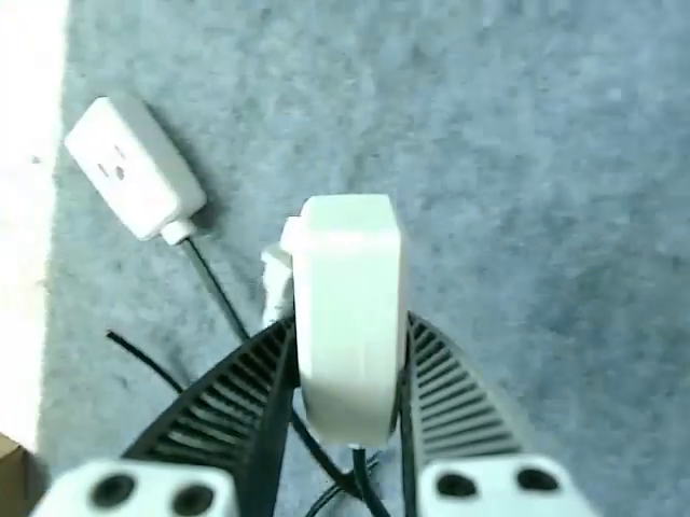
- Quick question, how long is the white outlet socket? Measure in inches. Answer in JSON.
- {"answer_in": 2.1}
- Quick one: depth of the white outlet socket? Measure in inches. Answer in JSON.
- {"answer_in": 7.0}
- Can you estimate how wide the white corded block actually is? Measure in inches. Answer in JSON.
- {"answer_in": 0.9}
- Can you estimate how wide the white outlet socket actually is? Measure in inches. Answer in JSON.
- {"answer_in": 1.4}
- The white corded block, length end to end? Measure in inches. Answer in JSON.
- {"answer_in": 2.3}
